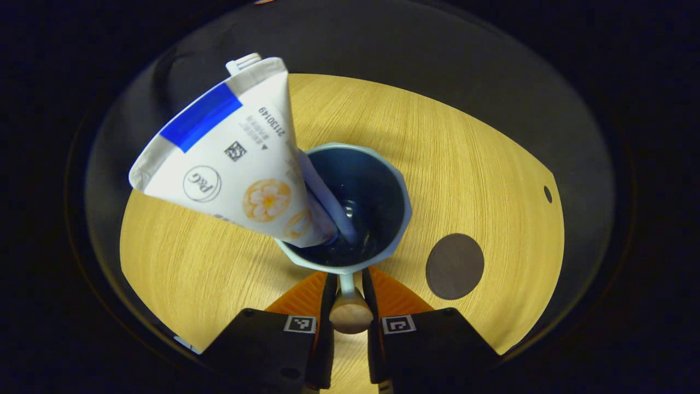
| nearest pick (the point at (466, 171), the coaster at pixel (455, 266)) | the coaster at pixel (455, 266) |
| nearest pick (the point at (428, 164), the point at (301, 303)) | the point at (301, 303) |
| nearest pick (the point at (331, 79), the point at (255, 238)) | the point at (255, 238) |
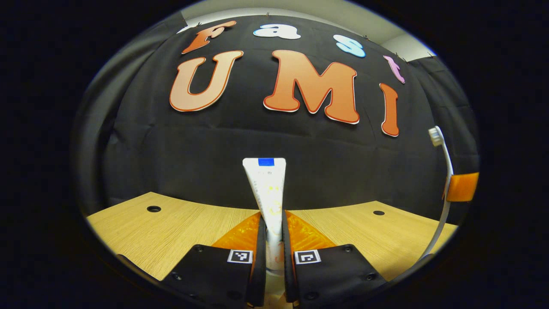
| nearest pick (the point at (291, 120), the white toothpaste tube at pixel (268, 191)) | the white toothpaste tube at pixel (268, 191) |
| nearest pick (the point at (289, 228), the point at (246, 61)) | the point at (289, 228) |
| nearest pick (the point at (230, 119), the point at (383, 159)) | the point at (230, 119) |
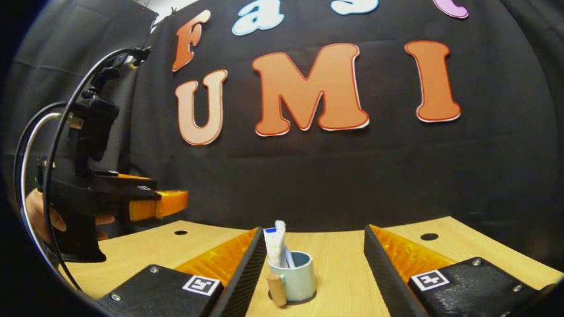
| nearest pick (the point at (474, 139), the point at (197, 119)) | the point at (474, 139) |
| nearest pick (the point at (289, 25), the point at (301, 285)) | the point at (301, 285) |
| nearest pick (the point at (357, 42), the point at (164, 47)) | the point at (357, 42) |
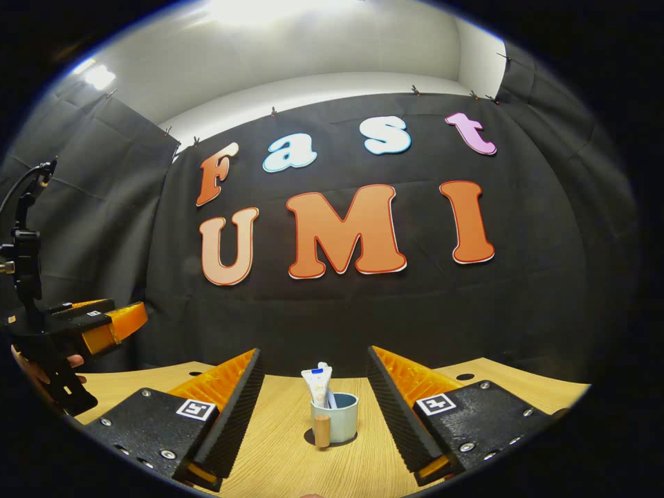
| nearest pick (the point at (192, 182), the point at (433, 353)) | the point at (433, 353) |
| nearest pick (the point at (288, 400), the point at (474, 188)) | the point at (288, 400) |
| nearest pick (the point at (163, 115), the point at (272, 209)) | the point at (272, 209) |
